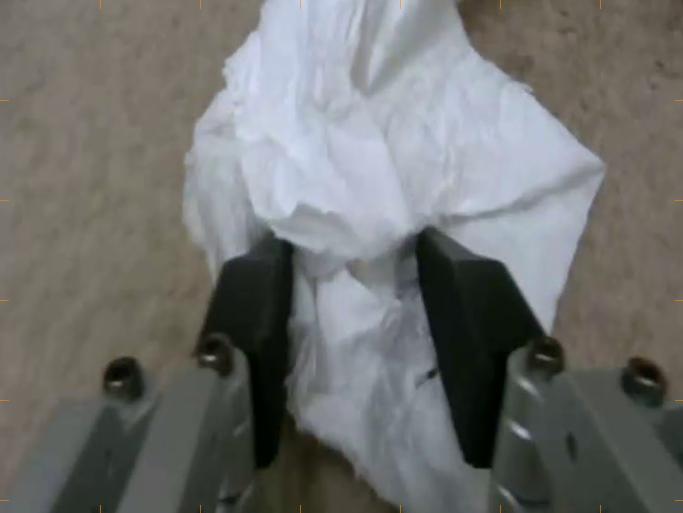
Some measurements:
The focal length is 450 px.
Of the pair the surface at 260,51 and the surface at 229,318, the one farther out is the surface at 260,51.
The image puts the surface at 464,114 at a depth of 0.130 meters.
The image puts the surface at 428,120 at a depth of 0.128 meters.
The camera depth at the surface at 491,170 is 0.128 meters.
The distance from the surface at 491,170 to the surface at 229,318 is 0.079 meters.
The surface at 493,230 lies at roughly 0.127 meters from the camera.
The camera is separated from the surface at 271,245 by 0.110 meters.
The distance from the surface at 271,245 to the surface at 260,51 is 0.044 meters.
